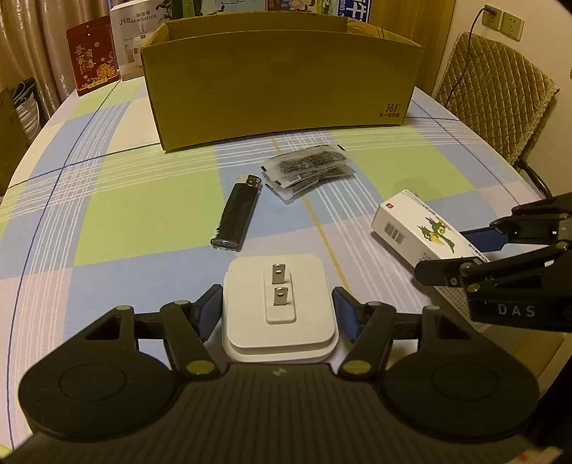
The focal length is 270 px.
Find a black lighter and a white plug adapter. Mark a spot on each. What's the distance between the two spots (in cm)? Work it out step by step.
Black lighter: at (239, 208), depth ≈ 22.0 cm
White plug adapter: at (279, 314), depth ≈ 12.4 cm
Gap across the image ≈ 6.6 cm
Depth gap = 22.0 − 12.4 = 9.6 cm
Total distance = √(gap across the image² + depth gap²) = √(6.6² + 9.6²) = 11.6 cm
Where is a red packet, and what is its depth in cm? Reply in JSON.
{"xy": [90, 41], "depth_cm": 35.6}
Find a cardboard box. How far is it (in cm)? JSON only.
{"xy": [237, 74], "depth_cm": 23.8}
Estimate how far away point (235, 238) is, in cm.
20.0
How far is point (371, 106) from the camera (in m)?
0.31
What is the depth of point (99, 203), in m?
0.23
